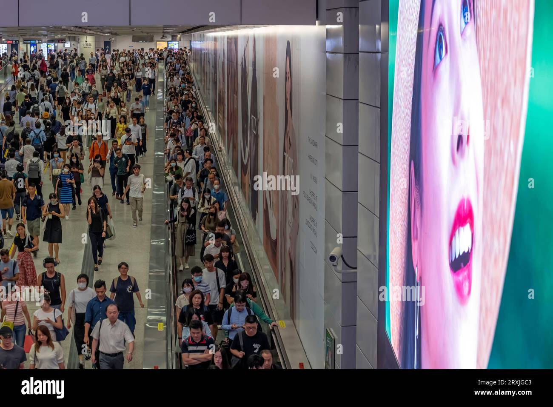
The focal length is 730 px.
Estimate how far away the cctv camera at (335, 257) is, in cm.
720.7
